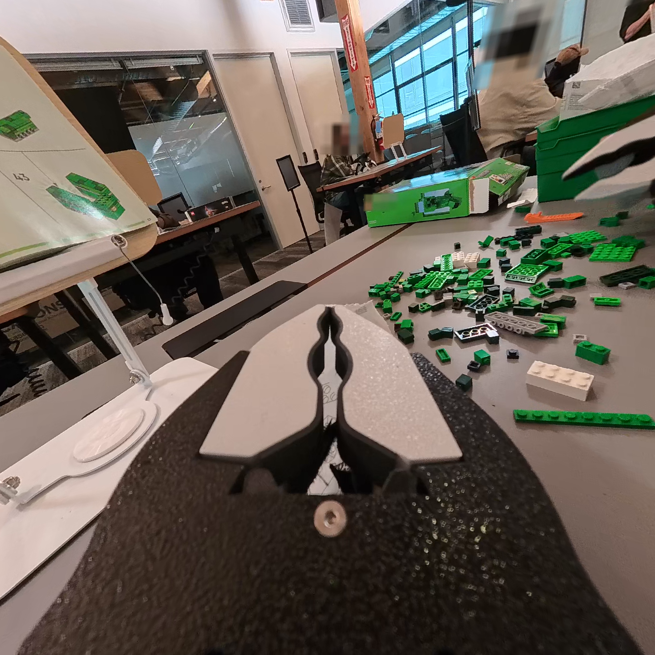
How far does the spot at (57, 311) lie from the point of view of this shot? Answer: 2.964 metres.
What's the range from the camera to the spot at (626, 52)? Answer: 0.391 metres.
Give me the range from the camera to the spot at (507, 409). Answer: 0.186 metres.
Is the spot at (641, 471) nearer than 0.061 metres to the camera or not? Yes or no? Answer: No.
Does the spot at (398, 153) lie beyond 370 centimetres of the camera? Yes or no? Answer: No.
